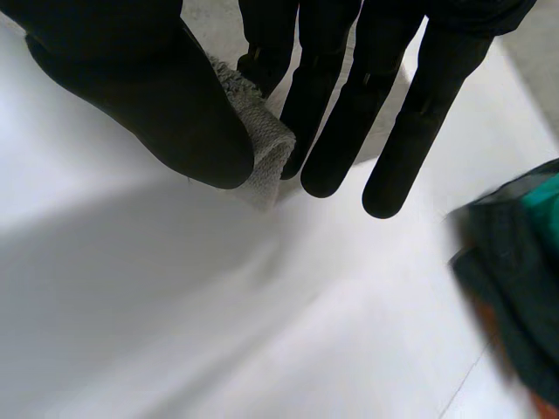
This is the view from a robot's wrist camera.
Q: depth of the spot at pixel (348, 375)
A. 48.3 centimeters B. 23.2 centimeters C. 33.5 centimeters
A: B. 23.2 centimeters
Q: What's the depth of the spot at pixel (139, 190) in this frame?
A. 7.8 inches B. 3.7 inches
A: A. 7.8 inches
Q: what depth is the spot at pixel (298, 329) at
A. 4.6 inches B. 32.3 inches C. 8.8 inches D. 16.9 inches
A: C. 8.8 inches
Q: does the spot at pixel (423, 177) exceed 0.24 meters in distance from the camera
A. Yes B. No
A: A. Yes
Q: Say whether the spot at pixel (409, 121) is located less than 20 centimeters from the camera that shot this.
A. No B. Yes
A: B. Yes
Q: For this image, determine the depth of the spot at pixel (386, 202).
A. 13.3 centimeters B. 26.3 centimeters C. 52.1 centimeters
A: A. 13.3 centimeters
